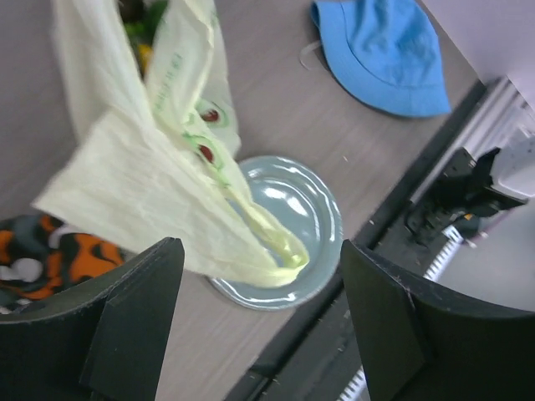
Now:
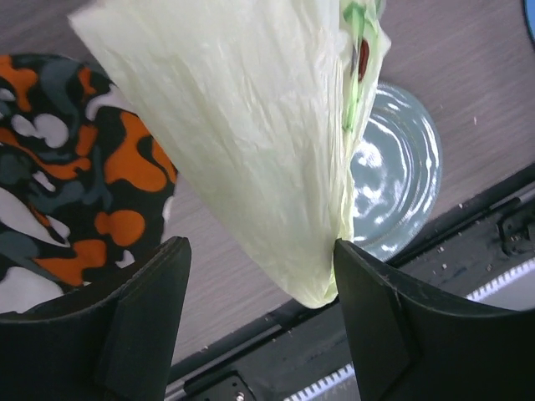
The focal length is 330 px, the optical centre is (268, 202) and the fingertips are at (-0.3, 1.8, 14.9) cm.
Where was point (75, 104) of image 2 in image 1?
[42, 243]
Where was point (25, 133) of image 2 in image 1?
[8, 278]
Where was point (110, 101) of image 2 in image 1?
[65, 230]
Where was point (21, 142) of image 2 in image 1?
[5, 283]
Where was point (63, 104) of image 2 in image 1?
[33, 247]
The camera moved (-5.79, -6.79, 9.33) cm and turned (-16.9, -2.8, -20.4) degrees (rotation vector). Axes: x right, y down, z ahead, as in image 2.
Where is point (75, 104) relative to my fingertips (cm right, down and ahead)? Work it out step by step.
Match in image 1: (42, 243)
Lens distortion: small
Corrected for the turn = (42, 243) rotated by (16.9, 2.8, 20.4) degrees = (73, 67)
Shift in y = 67 - 104 = -37 px
Pixels from centre = 67 - 202 = -135 px
Depth = (focal length * move down - pixels from centre * move ahead) / shift = (330 * (-6.79) - (-135) * 9.33) / (-37) = (-2240.7 - (-1259.55)) / (-37) = -981.15 / (-37) = 26.5 cm
Right of the camera ~ -15.7 cm
Down from the camera ~ -7.9 cm
From the fingertips = (right, down, depth) - fingertips = (-15.7, -7.9, 26.5) - (-0.3, 1.8, 14.9) = (-15.4, -9.7, 11.6) cm
Between the fingers? no
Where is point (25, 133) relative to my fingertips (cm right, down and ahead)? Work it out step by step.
Match in image 1: (8, 278)
Lens distortion: small
Corrected for the turn = (8, 278) rotated by (16.9, 2.8, 20.4) degrees = (36, 90)
Shift in y = 90 - 133 = -43 px
Pixels from centre = 90 - 202 = -112 px
Depth = (focal length * move down - pixels from centre * move ahead) / shift = (330 * (-6.79) - (-112) * 9.33) / (-43) = (-2240.7 - (-1044.96)) / (-43) = -1195.74 / (-43) = 27.8 cm
Right of the camera ~ -20.8 cm
Down from the camera ~ -5.9 cm
From the fingertips = (right, down, depth) - fingertips = (-20.8, -5.9, 27.8) - (-0.3, 1.8, 14.9) = (-20.5, -7.7, 12.9) cm
Between the fingers? no
